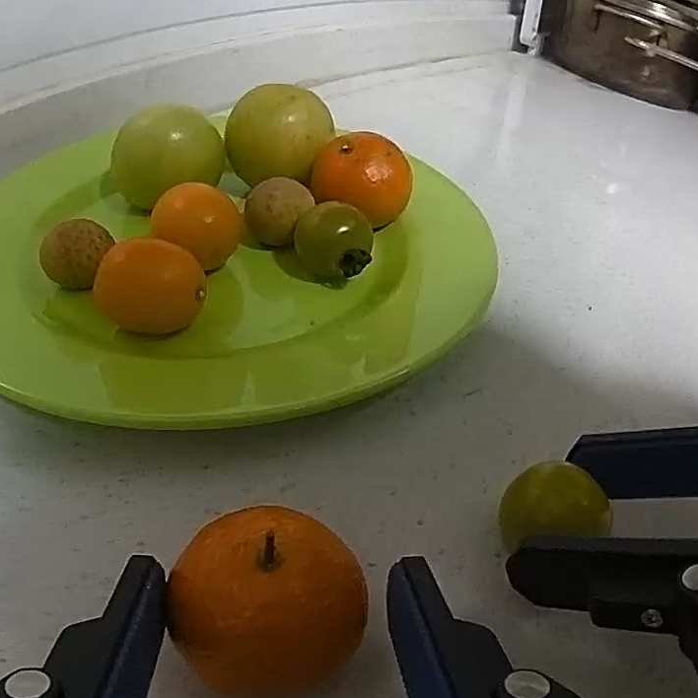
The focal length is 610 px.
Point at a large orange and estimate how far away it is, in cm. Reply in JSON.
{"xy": [263, 591], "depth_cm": 10.4}
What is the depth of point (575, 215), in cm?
28.5
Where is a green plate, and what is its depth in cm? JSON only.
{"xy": [280, 346], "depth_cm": 19.0}
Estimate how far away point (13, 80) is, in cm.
26.9
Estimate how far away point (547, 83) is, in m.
0.496
